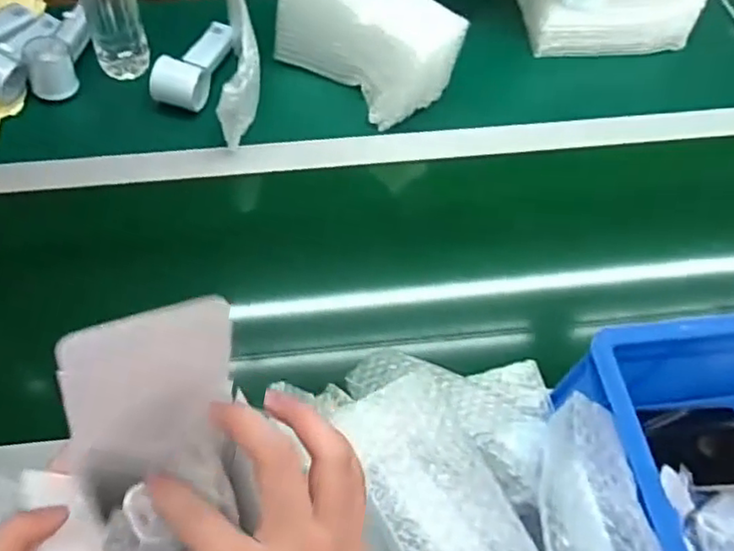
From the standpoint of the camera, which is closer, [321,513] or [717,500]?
[321,513]

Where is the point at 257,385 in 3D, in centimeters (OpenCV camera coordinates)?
(-9.9, 9.8, 55.1)

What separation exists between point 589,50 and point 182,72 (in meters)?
0.542

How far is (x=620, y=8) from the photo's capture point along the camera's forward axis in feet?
2.904

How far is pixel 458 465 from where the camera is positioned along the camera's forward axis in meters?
0.418

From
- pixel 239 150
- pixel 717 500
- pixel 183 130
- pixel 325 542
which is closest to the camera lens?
pixel 325 542

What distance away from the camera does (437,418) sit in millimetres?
426

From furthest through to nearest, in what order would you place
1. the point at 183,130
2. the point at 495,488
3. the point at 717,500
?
the point at 183,130, the point at 717,500, the point at 495,488

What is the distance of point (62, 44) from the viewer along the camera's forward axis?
0.760 metres

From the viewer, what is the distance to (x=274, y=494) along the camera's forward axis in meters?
0.249

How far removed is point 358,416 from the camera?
0.407 metres

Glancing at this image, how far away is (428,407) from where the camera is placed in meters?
0.427

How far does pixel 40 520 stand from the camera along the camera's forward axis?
8.78 inches

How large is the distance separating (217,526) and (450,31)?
634mm

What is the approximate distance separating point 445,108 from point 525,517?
2.346 feet

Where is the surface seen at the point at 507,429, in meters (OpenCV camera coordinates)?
(0.104, 0.118, 0.496)

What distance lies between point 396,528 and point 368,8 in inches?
22.47

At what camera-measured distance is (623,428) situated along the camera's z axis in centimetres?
46.3

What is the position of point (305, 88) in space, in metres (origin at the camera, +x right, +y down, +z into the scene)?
(-0.086, -0.246, 0.847)

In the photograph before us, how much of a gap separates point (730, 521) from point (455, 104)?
2.236 ft

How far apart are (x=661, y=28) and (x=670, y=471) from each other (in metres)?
0.613
